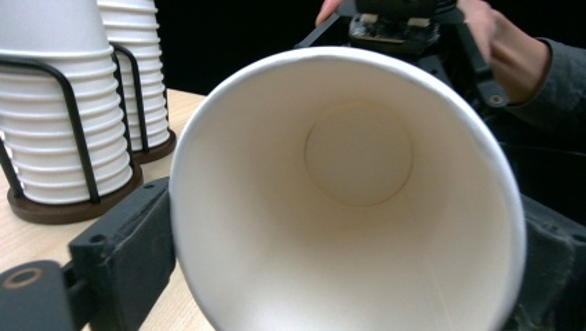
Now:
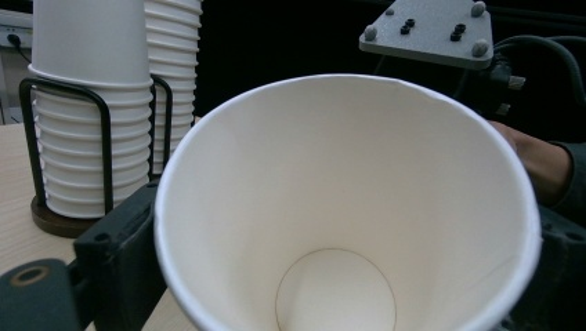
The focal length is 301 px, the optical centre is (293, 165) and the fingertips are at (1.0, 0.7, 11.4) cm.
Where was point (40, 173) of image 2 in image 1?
[10, 162]
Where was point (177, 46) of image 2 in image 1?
[133, 7]
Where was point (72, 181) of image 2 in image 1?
[46, 166]
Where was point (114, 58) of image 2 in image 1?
[63, 24]
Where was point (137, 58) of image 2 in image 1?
[90, 23]
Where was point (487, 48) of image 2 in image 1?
out of view
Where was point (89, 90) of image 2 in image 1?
[43, 63]
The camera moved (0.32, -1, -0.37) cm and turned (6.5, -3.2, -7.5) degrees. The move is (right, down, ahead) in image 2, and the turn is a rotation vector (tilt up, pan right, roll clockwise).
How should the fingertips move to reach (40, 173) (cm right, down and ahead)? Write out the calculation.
Same point in image 1: (10, 162)
Lens distortion: small
With the camera's turn undone = (10, 162) rotated by (-6.5, 3.2, 7.5) degrees = (41, 161)
Disparity in y = 161 - 173 = -12 px
Pixels from centre = 161 - 165 = -4 px
Depth = (focal length * move down - pixels from centre * move ahead) / disparity = (301 * (-1) - (-4) * (-0.37)) / (-12) = (-301 - 1.48) / (-12) = -302.48 / (-12) = 25.2 cm
Right of the camera ≈ -21.4 cm
Down from the camera ≈ 0.6 cm
Offset = (right, down, depth) - fingertips = (-21.4, 0.6, 25.2) - (1.0, 0.7, 11.4) = (-22.4, -0.1, 13.8) cm
Between the fingers? no
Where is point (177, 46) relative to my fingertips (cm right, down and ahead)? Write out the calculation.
Same point in image 1: (133, 7)
Lens distortion: small
With the camera's turn undone = (133, 7) rotated by (-6.5, 3.2, 7.5) degrees = (180, 35)
Disparity in y = 35 - 46 = -11 px
Pixels from centre = 35 - 165 = -130 px
Depth = (focal length * move down - pixels from centre * move ahead) / disparity = (301 * (-1) - (-130) * (-0.37)) / (-11) = (-301 - 48.1) / (-11) = -349.1 / (-11) = 31.7 cm
Right of the camera ≈ -12.3 cm
Down from the camera ≈ -12.7 cm
Offset = (right, down, depth) - fingertips = (-12.3, -12.7, 31.7) - (1.0, 0.7, 11.4) = (-13.3, -13.4, 20.3) cm
Between the fingers? no
